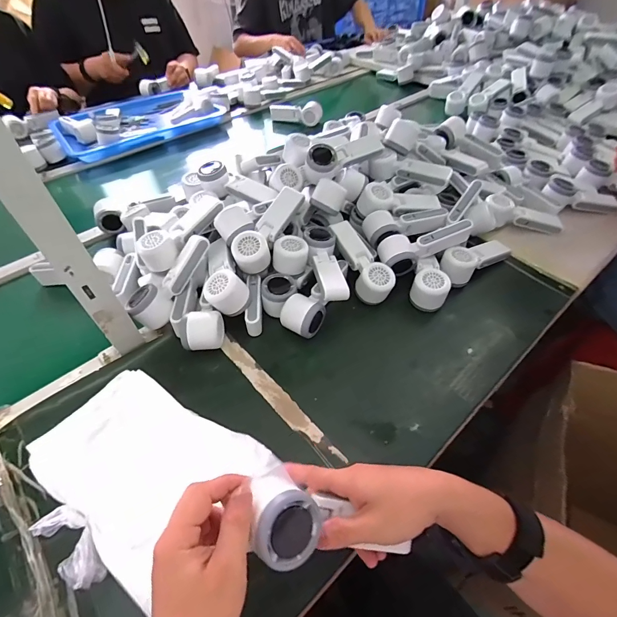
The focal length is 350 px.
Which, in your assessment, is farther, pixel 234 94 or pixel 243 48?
pixel 243 48

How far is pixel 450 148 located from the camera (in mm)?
837

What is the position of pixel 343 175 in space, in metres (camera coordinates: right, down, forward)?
(0.069, -0.260, 0.692)

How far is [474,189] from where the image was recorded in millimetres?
675

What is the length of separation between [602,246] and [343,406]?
0.642 meters

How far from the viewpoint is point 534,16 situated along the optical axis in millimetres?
1165

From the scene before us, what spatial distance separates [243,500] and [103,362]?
374mm

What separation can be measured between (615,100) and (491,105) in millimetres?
345

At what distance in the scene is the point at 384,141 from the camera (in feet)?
2.387

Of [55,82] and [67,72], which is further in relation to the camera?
[55,82]

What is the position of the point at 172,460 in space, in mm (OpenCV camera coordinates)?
(-157, 176, 408)

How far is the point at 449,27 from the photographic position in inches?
52.31

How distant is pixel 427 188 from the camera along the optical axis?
740 mm

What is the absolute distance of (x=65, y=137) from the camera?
1048mm

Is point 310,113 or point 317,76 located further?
point 317,76

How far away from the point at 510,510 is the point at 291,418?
26.6cm

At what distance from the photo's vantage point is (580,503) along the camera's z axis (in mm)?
972

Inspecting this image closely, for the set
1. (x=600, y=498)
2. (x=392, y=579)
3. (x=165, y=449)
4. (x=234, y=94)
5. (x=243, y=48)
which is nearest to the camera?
(x=165, y=449)

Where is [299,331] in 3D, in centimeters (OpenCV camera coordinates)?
(-1.4, 3.6, 54.7)

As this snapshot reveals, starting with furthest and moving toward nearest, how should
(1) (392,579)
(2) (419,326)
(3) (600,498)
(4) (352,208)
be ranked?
(3) (600,498) → (4) (352,208) → (2) (419,326) → (1) (392,579)

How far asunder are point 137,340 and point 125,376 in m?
0.102

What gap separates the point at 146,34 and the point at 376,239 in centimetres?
149.9

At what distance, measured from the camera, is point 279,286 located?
1.921 ft
